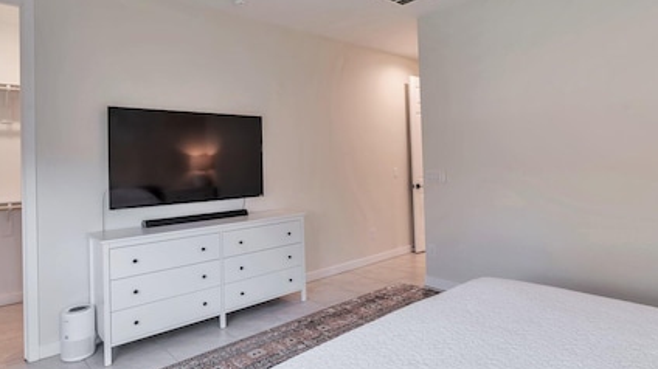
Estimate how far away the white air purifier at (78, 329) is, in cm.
272.3
